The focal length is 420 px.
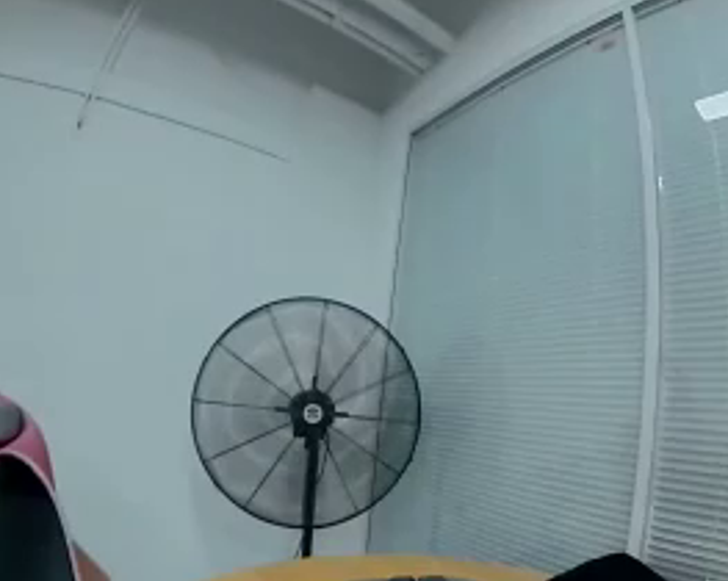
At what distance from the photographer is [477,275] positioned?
136.6cm

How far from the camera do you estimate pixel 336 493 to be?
4.198ft

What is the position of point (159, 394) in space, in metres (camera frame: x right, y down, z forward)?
(-0.750, 0.353, 1.439)

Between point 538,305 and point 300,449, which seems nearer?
point 538,305

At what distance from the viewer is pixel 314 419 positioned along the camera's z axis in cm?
134.1

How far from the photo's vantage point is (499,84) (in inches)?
59.87

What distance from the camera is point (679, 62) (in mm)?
904

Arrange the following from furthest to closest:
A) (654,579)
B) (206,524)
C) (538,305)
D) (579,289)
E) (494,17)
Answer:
(494,17) → (206,524) → (538,305) → (579,289) → (654,579)

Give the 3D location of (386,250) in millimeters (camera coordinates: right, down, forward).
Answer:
(94, -177, 1849)

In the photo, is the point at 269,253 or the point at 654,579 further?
the point at 269,253

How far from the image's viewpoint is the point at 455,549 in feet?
3.68

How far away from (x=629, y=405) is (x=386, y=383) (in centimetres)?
75.8

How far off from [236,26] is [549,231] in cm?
172.1

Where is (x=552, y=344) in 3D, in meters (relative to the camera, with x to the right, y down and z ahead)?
(0.507, 0.136, 1.050)

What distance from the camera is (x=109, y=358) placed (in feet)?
4.54

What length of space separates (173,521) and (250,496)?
0.40 meters

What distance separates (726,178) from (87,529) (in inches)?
84.73

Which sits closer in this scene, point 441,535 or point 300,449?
point 441,535

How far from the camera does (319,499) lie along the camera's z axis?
1288 millimetres

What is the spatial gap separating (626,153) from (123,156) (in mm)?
1705

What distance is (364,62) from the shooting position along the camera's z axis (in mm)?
2220

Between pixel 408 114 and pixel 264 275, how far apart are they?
3.386 ft

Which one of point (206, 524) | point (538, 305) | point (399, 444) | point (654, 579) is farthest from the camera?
point (206, 524)
